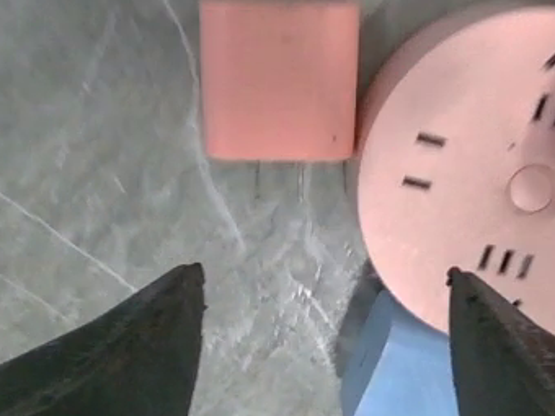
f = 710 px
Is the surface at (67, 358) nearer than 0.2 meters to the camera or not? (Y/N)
Y
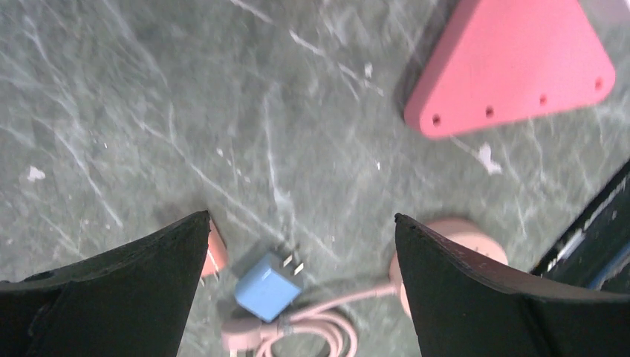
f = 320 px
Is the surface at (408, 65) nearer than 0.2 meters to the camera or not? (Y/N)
N
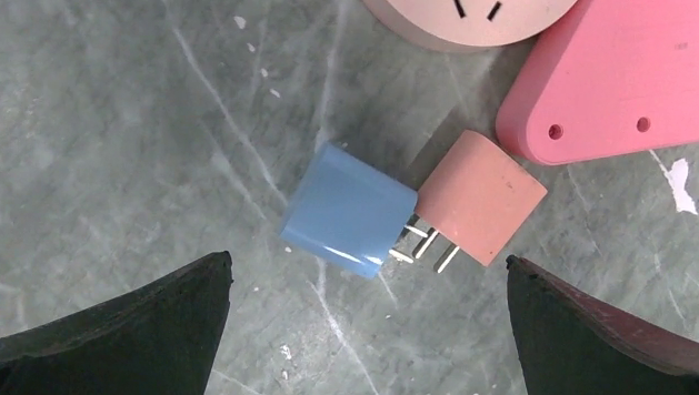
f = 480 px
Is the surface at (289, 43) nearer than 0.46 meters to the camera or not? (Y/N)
Y
